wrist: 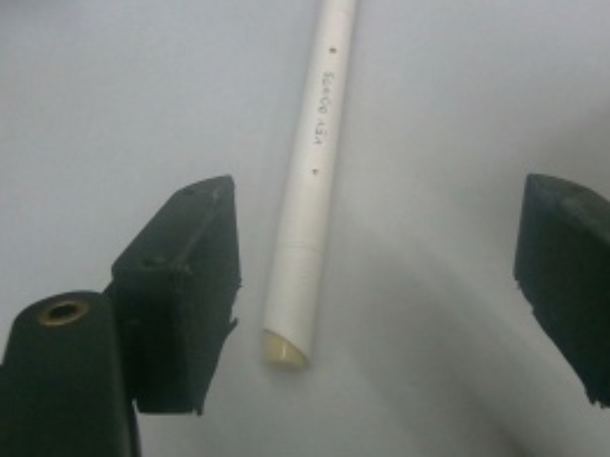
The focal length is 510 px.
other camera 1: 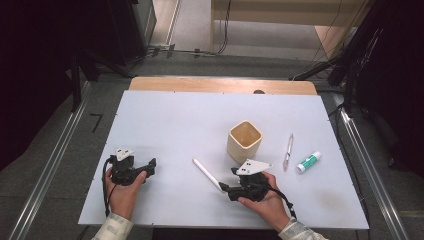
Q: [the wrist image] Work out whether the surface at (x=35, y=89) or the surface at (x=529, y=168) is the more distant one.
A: the surface at (x=35, y=89)
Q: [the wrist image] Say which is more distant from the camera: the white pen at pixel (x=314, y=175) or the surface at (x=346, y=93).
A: the surface at (x=346, y=93)
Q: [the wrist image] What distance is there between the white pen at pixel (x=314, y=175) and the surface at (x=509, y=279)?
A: 5.9 cm
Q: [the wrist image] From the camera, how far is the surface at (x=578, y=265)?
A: 7.9 cm
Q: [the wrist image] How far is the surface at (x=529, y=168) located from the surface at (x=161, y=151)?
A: 11.3 cm
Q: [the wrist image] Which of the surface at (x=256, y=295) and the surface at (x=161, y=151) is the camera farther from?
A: the surface at (x=161, y=151)
